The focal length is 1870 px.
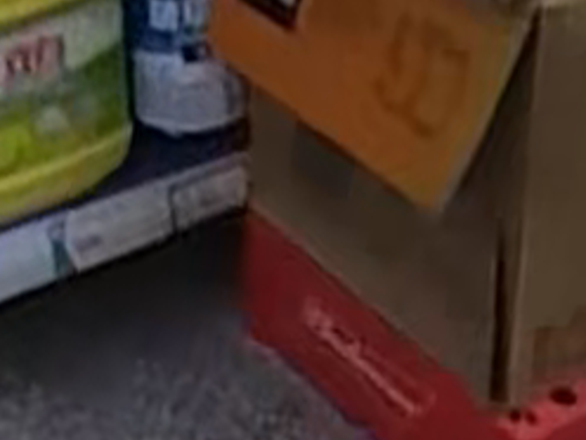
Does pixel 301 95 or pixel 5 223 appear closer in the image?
pixel 301 95

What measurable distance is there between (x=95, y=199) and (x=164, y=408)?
148 mm

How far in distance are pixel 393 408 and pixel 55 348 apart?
0.231 metres

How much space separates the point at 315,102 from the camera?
1.080 metres

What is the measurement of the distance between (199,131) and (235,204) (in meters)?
0.056

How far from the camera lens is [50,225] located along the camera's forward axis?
1.223 metres

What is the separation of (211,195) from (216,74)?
0.089m

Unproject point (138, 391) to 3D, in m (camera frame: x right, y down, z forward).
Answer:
(-0.104, 0.115, 1.251)

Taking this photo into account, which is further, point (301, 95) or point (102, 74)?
point (102, 74)

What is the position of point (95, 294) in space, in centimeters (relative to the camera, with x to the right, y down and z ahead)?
(-13.3, 5.0, 125.3)

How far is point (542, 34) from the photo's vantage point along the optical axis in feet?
3.252

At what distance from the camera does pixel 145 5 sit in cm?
119.2

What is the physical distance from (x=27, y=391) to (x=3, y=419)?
0.024 metres

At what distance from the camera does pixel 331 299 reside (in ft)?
4.125

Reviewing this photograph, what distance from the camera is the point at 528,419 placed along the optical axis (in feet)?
3.688

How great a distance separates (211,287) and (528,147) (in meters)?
0.275

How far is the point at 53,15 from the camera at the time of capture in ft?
3.820

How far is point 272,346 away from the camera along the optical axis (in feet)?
4.171

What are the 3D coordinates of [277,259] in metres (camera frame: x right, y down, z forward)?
(-0.011, 0.026, 1.259)

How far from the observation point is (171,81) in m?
1.238
